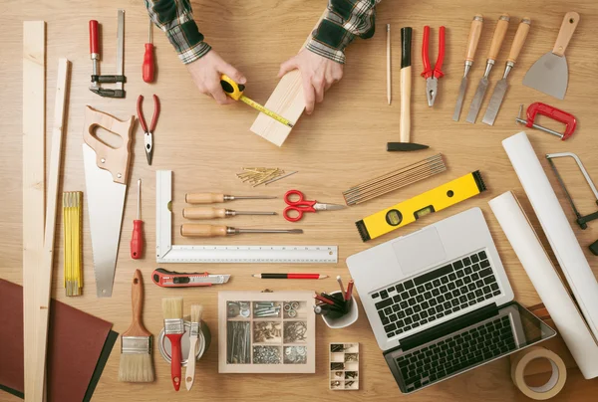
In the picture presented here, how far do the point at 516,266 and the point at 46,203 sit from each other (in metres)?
1.36

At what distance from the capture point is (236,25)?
56.9 inches

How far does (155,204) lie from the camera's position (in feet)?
4.67

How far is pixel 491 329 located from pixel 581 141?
613 millimetres

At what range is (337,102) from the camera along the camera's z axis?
4.70 ft

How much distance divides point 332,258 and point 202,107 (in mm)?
572

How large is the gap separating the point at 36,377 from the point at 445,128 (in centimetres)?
136

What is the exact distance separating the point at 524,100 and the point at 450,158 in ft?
0.90

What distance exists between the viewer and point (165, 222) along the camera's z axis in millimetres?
1415

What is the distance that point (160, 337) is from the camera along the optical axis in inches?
51.7

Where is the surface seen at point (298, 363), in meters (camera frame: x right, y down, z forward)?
(0.00, 0.45, 1.37)

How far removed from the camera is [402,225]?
141 centimetres

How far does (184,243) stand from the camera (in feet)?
4.67

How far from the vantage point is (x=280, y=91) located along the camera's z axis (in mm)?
1376

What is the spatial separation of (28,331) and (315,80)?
3.53 ft

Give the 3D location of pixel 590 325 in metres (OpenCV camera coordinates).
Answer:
(0.79, 0.34, 1.34)

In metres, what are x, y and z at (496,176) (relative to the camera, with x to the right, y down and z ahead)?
(0.57, -0.07, 1.43)

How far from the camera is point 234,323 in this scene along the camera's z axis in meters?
1.37
